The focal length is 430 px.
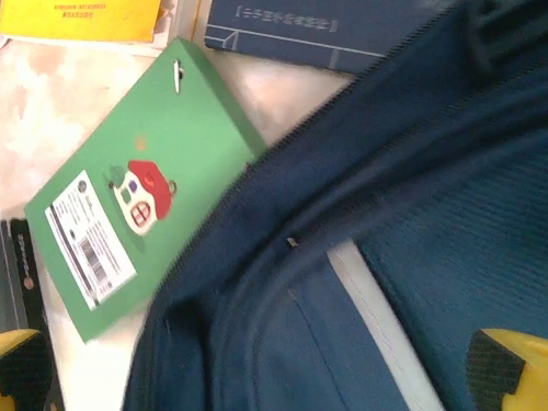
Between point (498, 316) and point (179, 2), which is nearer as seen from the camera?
point (498, 316)

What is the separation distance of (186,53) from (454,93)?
0.394ft

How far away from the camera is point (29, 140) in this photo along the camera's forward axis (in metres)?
0.268

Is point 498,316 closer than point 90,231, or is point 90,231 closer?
point 498,316

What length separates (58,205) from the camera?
238 millimetres

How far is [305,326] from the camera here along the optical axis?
0.472ft

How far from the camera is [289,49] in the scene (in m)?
0.185

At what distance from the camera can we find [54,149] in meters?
0.258

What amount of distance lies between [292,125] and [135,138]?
8.0cm

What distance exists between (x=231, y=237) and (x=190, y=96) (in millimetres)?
74

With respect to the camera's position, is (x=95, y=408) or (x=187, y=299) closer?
(x=187, y=299)

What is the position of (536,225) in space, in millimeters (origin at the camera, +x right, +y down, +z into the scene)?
(70, 5, 117)

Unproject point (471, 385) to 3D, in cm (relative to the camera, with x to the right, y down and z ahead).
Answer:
(4.3, 3.9, 9.6)

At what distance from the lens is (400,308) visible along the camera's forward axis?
133 mm

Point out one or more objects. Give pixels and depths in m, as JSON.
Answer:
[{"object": "green booklet", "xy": [147, 194], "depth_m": 0.210}]

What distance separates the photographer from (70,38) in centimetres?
22.7

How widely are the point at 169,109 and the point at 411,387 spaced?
152mm

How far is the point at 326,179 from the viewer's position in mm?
154
